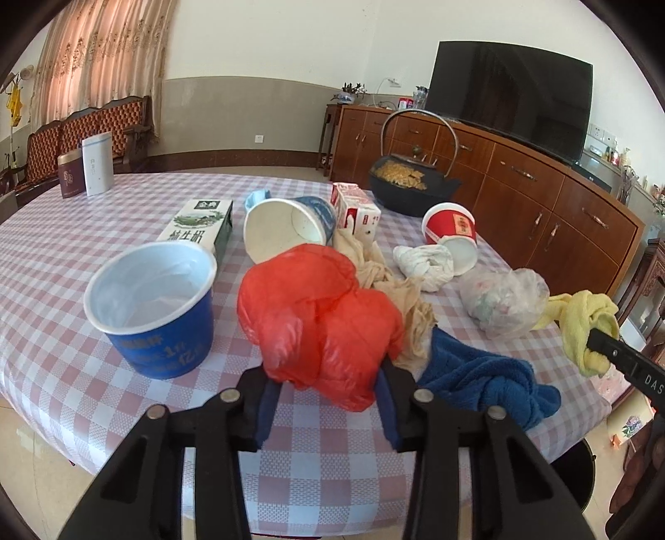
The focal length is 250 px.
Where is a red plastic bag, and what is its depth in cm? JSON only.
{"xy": [324, 332], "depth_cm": 9.3}
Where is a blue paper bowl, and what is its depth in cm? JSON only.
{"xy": [149, 298], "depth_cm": 15.6}
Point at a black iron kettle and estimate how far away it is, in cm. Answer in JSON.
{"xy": [405, 184], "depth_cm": 36.5}
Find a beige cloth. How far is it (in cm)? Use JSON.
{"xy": [373, 272], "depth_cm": 18.8}
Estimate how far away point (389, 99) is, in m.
1.776
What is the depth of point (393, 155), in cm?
39.1
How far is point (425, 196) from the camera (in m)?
0.370
